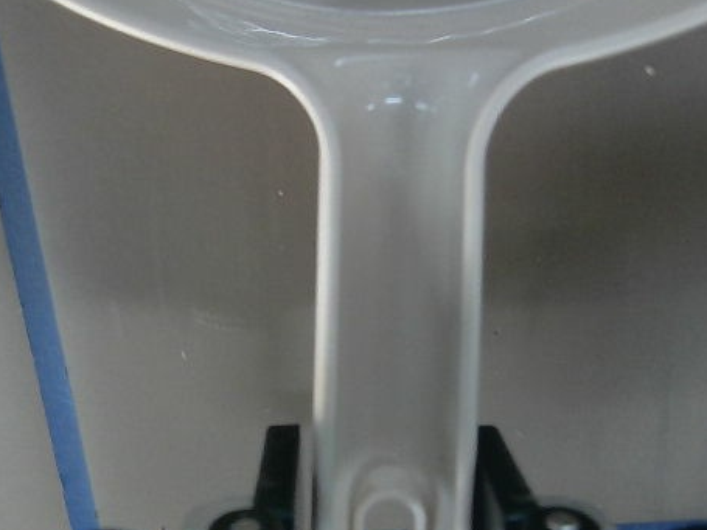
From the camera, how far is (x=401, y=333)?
16.0 centimetres

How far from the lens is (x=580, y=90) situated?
0.196 m

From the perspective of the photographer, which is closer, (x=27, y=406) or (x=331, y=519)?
(x=331, y=519)

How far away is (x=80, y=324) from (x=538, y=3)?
15.5cm

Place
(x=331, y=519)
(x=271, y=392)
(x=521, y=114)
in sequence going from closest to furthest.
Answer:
(x=331, y=519) < (x=521, y=114) < (x=271, y=392)

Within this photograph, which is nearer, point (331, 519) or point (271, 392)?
point (331, 519)

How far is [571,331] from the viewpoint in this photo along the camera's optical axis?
21.5 cm

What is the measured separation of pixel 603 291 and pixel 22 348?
0.571 feet

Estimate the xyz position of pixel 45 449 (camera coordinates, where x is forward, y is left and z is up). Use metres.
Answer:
(0.227, 0.099, -0.059)

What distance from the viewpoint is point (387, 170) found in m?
0.157

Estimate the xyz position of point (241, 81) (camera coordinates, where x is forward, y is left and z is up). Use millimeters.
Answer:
(196, 30, 49)

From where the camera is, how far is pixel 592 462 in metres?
0.228

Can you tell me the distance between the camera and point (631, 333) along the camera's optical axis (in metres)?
0.216

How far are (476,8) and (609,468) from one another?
14.4 cm

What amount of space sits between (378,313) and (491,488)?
0.047 m

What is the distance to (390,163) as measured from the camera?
15.7cm

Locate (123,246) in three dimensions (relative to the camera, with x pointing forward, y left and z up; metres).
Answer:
(0.208, 0.066, 0.005)

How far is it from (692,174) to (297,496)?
0.464ft

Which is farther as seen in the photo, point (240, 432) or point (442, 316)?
point (240, 432)

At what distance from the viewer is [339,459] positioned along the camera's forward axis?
15.6cm

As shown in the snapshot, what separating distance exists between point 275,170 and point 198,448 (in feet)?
0.302

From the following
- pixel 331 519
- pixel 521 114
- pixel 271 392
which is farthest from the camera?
pixel 271 392

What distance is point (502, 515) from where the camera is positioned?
123mm
